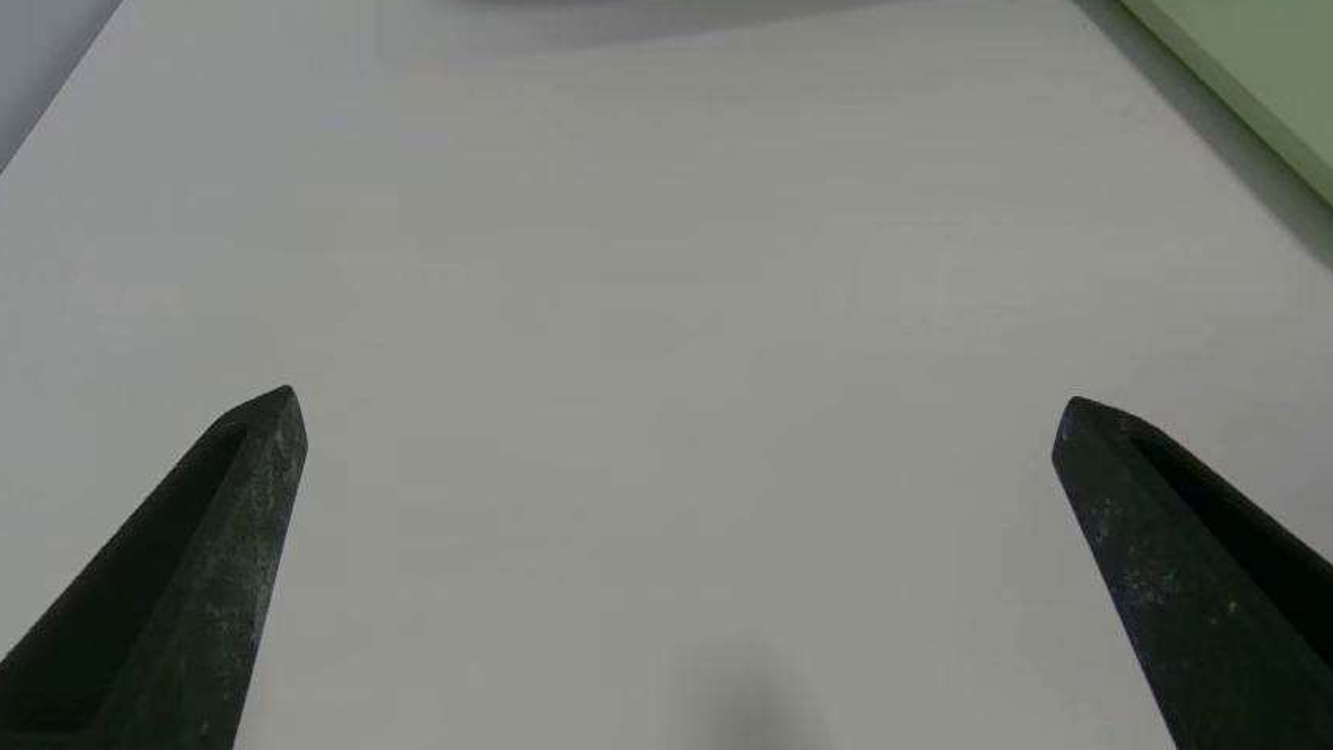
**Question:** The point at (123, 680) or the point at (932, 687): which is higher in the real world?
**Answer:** the point at (123, 680)

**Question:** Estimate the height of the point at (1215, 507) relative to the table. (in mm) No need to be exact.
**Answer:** 94mm

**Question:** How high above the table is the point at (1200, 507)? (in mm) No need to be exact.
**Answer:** 93mm

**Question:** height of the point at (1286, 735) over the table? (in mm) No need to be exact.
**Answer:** 93mm

